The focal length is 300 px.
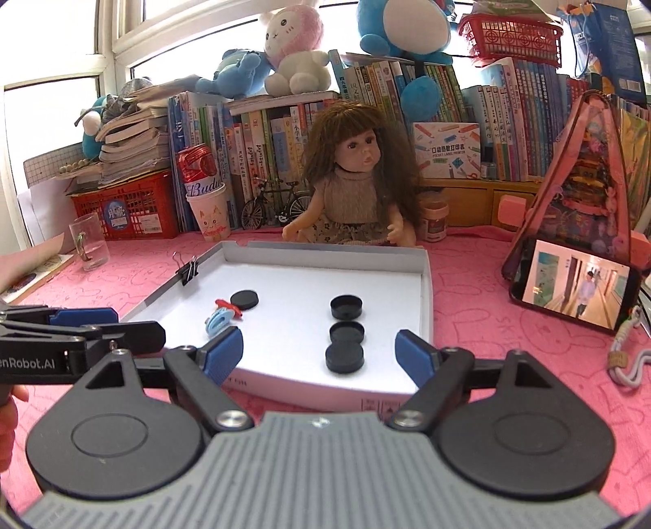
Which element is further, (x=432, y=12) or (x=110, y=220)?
(x=110, y=220)

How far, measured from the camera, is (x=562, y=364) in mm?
204

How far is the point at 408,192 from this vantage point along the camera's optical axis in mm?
439

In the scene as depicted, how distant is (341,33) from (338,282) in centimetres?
53.5

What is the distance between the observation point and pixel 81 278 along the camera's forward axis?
1.502ft

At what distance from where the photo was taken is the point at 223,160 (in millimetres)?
572

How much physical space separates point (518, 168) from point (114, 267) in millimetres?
786

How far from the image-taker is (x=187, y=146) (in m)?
0.542

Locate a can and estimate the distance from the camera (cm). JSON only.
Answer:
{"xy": [204, 188], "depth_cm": 50.5}

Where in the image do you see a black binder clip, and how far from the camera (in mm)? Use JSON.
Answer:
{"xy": [187, 271], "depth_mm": 376}

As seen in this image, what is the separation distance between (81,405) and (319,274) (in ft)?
1.179

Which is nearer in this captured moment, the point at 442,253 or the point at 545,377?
the point at 545,377

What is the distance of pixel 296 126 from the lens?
0.533 meters

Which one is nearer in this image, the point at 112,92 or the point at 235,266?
the point at 235,266

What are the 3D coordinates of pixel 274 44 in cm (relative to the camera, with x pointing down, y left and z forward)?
(-45.6, 10.1, 52.3)

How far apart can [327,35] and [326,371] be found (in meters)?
0.628

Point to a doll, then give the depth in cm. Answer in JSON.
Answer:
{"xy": [358, 179], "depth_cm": 43.7}

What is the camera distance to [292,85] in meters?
0.502

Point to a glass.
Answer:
(88,244)

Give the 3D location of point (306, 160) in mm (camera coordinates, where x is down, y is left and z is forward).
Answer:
(-147, 22, 436)

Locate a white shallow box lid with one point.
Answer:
(425,285)

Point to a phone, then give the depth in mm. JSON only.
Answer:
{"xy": [574, 293], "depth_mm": 250}

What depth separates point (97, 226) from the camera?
503 mm
